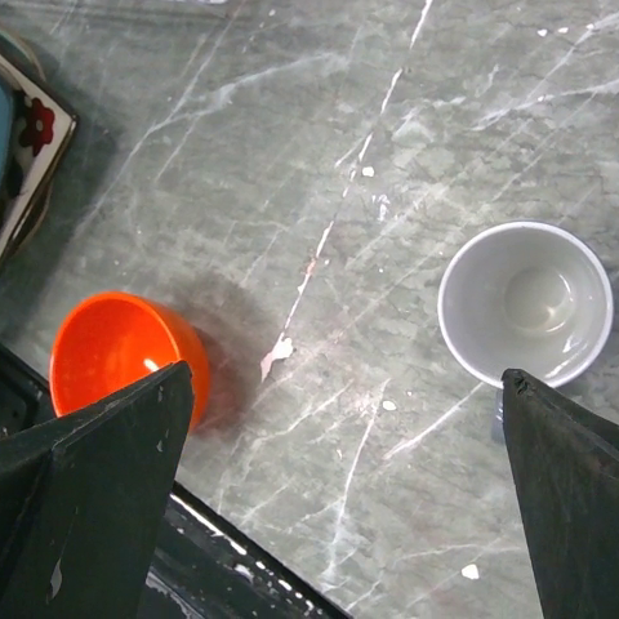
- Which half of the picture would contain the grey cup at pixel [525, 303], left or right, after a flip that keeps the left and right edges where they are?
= right
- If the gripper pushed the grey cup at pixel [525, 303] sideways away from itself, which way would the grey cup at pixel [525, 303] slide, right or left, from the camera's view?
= right
